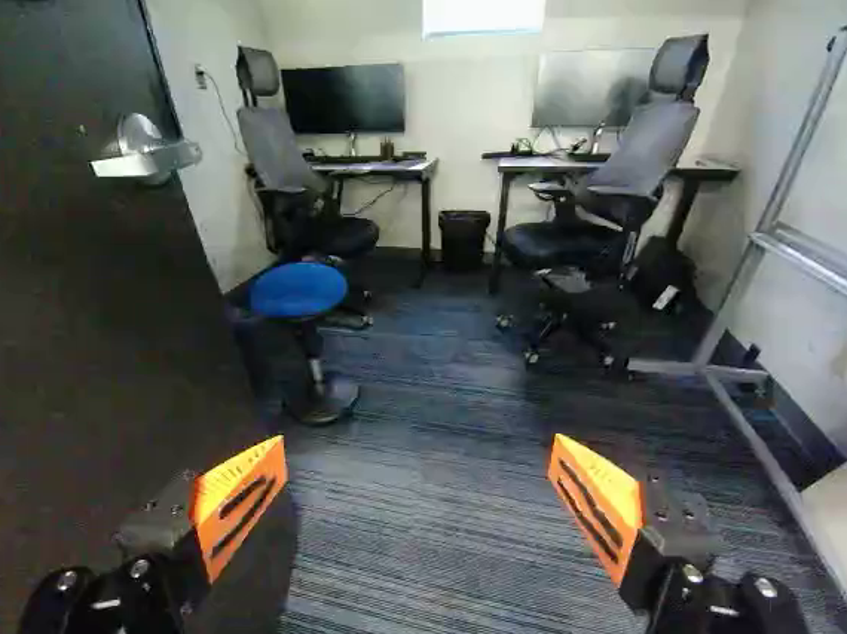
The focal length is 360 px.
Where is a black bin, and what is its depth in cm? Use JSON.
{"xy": [464, 238], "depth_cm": 256.3}
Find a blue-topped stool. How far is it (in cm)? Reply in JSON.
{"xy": [299, 291], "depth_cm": 113.6}
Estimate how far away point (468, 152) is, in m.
2.423
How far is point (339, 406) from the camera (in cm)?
139.1
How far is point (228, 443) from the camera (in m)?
0.630
